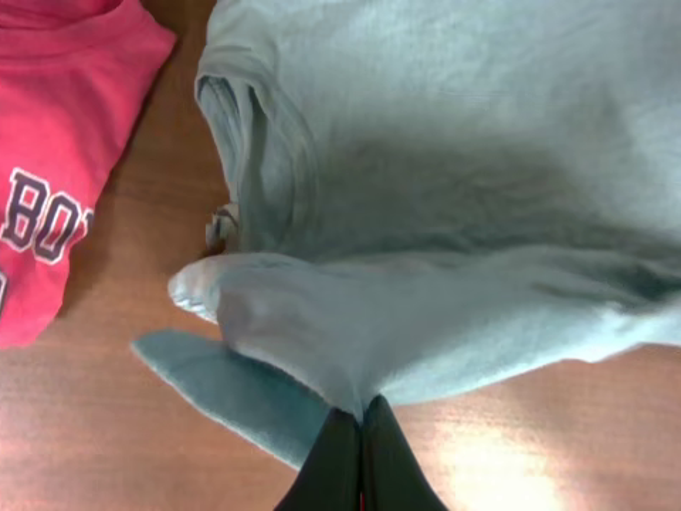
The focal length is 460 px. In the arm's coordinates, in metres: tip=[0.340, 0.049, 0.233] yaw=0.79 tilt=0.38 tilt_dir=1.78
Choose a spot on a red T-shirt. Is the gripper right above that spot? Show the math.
Red T-shirt: at (34, 68)
Spot straight below the gripper: (291, 258)
Offset right in the image ≈ -0.139 m
Offset up in the image ≈ 0.112 m
Image right, in the arm's axes = (cos(yaw), sin(yaw)) = (cos(0.79), sin(0.79)) = (0.704, 0.710)
Image up, in the arm's axes = (-sin(yaw), cos(yaw)) = (-0.710, 0.704)
Move = offset right × image right + offset up × image up = -0.139 × (0.704, 0.710) + 0.112 × (-0.710, 0.704) = (-0.177, -0.020) m
Target = tip + move = (0.340, 0.049) + (-0.177, -0.020) = (0.163, 0.029) m
Distance to move = √((-0.177)² + (-0.020)²) = 0.178 m
Lined up (within 0.02 m)? 0.178 ≥ 0.02, so no
